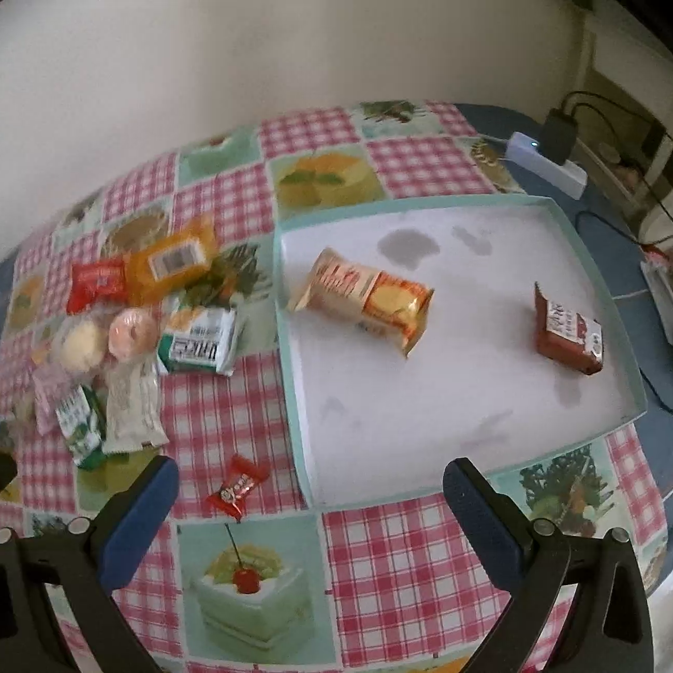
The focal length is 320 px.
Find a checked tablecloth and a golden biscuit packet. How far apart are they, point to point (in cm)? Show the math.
Checked tablecloth: at (406, 569), depth ≈ 17.6 cm
Golden biscuit packet: at (365, 300), depth ≈ 21.2 cm
Difference across the image ≈ 18.4 cm
Depth difference = 21.2 − 17.6 = 3.6 cm
Straight-line distance = √(difference across the image² + depth difference²) = √(18.4² + 3.6²) = 18.7 cm
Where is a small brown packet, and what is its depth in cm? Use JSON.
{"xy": [570, 330], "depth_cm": 18.8}
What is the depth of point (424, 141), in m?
0.314
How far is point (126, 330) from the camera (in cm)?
25.4
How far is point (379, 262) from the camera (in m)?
0.265
